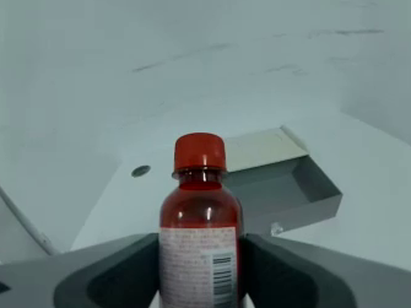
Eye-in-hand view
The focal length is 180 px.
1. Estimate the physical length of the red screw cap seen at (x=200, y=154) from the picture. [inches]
Measured along its longest side, the red screw cap seen at (x=200, y=154) is about 1.0 inches.
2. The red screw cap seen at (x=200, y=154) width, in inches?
A gripper closing on the red screw cap seen at (x=200, y=154) needs an opening of about 0.7 inches.
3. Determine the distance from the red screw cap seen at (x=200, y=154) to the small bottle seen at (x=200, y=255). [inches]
Taking depth into account, the red screw cap seen at (x=200, y=154) and the small bottle seen at (x=200, y=255) are 1.9 inches apart.
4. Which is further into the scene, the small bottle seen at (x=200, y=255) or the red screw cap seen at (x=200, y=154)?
From the camera's viewpoint, the farther of the small bottle seen at (x=200, y=255) and the red screw cap seen at (x=200, y=154) is the red screw cap.
